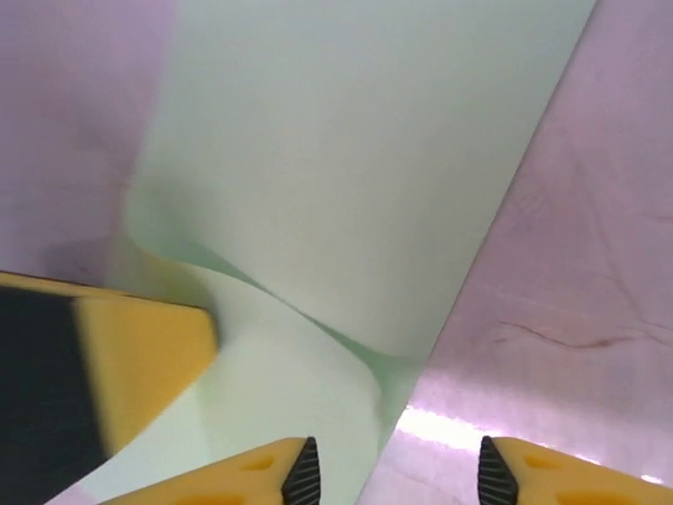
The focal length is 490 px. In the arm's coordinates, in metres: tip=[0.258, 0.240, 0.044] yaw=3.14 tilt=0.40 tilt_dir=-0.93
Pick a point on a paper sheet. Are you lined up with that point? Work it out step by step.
Paper sheet: pixel (345, 122)
Where the gripper would land: (432, 394)
Error right in the image ≈ -0.021 m
Error up in the image ≈ 0.070 m
Image right, in the arm's axes = (cos(yaw), sin(yaw)) = (cos(3.14), sin(3.14)) = (-1.000, 0.002)
Image up, in the arm's axes = (-sin(yaw), cos(yaw)) = (-0.002, -1.000)
Move = error right * image right + error up * image up = -0.021 * (-1.000, 0.002) + 0.070 * (-0.002, -1.000) = (0.021, -0.070) m
New position = tip + move = (0.258, 0.240) + (0.021, -0.070) = (0.279, 0.170) m
Distance to move = sqrt(0.021^2 + (-0.070)^2) = 0.073 m
Lined up (within 0.02 m)? 0.073 >= 0.02, so no
